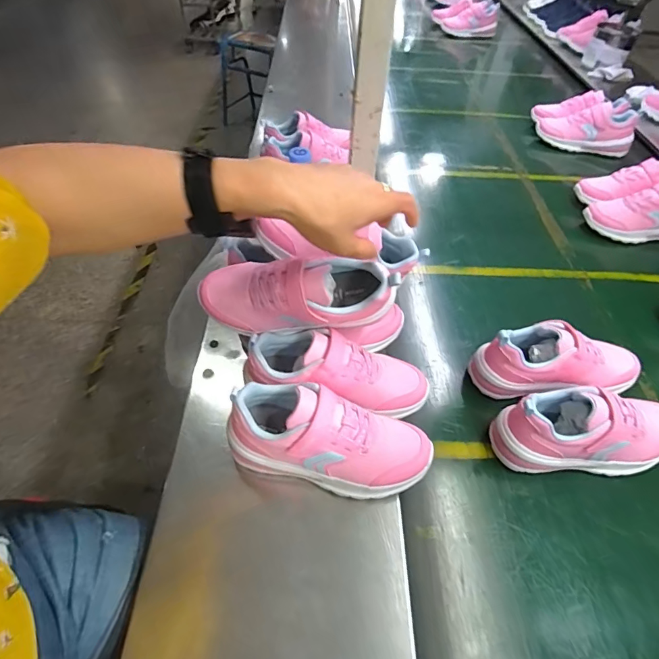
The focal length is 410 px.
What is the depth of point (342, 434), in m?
0.416
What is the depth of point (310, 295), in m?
0.455
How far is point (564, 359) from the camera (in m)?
0.549
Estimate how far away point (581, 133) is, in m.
1.046
